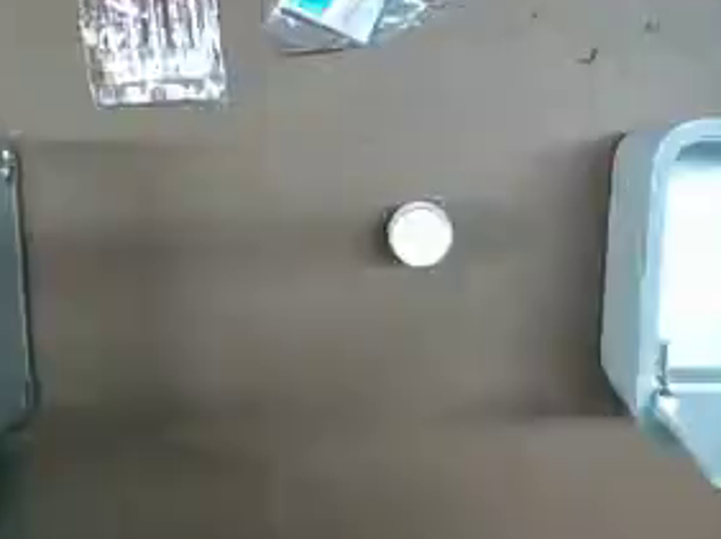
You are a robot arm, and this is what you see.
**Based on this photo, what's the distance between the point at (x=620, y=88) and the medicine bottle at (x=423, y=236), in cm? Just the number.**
14.2

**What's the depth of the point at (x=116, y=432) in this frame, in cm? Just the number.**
57.9

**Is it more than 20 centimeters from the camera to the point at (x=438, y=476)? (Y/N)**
Y

